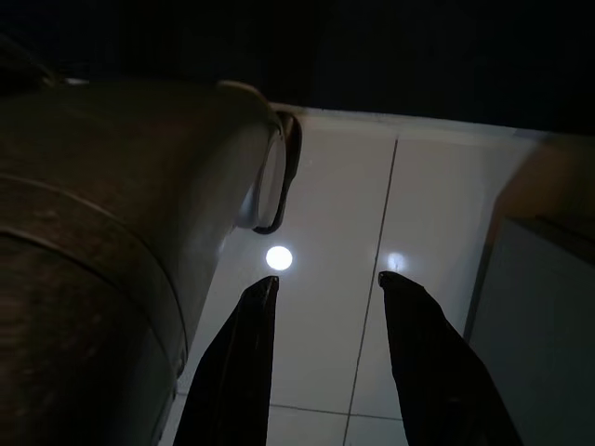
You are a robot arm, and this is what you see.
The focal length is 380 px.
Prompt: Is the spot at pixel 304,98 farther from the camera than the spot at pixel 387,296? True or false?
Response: True

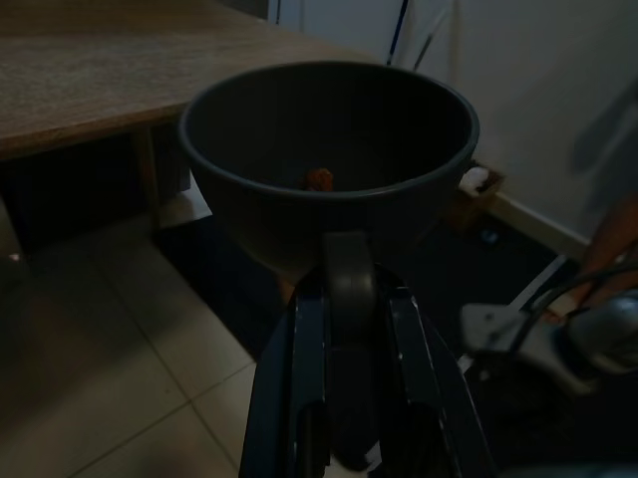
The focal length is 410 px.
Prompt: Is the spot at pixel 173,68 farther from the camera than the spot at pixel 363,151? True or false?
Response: True

